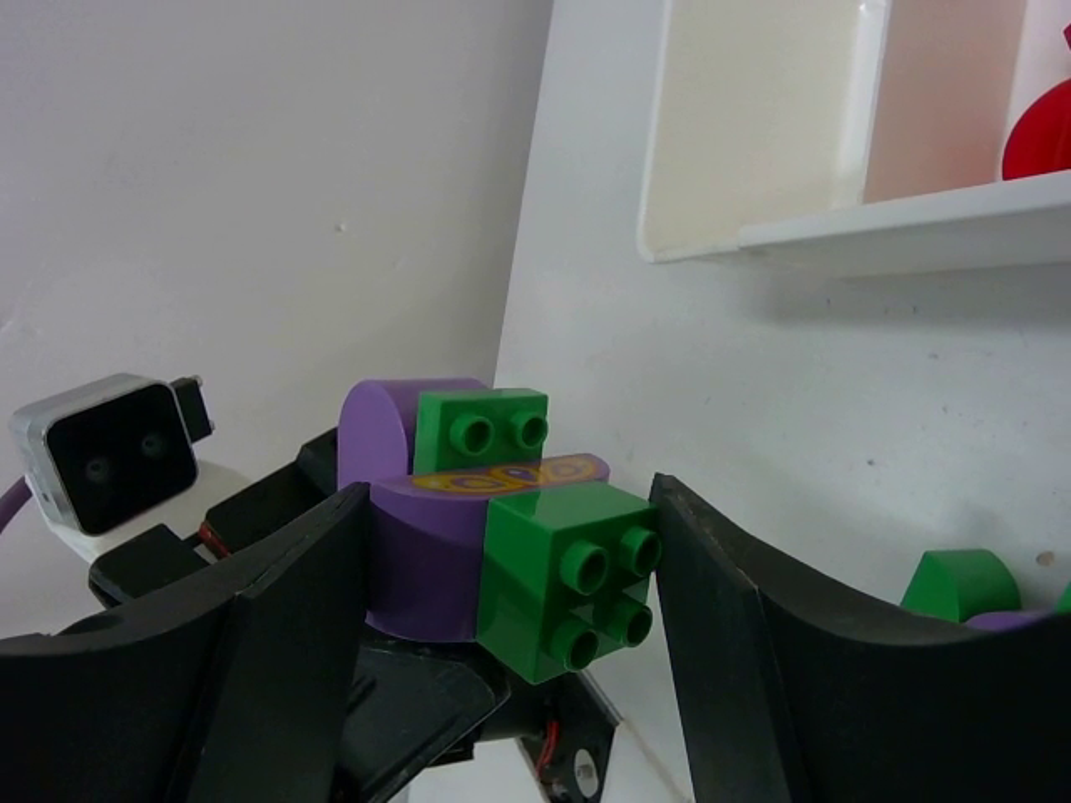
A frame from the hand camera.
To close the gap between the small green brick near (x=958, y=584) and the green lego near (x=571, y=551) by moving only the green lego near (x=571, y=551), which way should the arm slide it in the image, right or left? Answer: right
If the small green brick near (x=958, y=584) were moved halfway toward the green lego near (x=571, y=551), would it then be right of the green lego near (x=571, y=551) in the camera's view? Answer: yes
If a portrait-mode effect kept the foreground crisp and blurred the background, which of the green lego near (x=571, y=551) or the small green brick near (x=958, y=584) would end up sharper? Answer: the green lego
